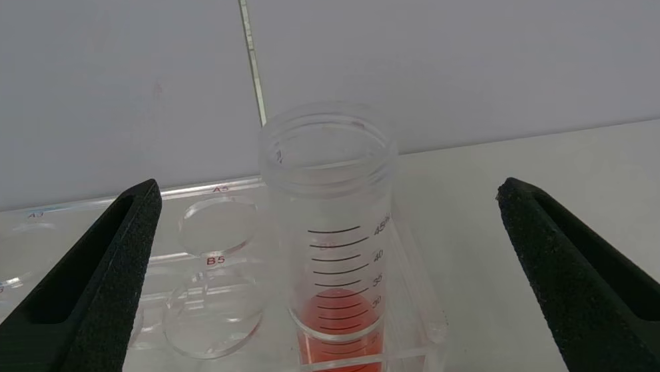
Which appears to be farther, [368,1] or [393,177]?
[393,177]

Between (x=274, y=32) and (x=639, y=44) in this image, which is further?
(x=639, y=44)

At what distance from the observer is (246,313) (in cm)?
19.6

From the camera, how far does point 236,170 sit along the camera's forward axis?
0.283 meters

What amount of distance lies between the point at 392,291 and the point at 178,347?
0.108 metres

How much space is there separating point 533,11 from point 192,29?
0.619 feet

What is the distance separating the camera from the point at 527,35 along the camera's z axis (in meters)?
0.260

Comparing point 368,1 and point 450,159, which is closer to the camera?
point 368,1

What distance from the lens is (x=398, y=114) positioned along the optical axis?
28.0cm

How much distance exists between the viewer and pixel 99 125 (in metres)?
0.251

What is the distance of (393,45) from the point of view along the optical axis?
0.822ft

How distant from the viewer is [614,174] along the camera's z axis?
28.0cm

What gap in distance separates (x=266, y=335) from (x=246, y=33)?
15.6 cm

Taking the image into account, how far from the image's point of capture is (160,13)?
8.62 inches

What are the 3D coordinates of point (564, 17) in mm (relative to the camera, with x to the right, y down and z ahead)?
(132, -96, 257)

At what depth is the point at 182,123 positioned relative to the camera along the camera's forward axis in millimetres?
258

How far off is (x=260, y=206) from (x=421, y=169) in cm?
11.2

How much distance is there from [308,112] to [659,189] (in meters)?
0.213

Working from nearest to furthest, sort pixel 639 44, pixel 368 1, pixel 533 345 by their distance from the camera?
1. pixel 533 345
2. pixel 368 1
3. pixel 639 44

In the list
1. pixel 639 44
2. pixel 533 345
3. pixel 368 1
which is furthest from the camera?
pixel 639 44

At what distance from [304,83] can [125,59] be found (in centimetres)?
10.1

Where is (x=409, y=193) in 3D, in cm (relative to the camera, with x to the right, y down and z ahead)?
(5.0, 0.5, 27.7)

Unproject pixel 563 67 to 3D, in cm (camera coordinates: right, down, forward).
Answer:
(14.3, -7.3, 27.8)
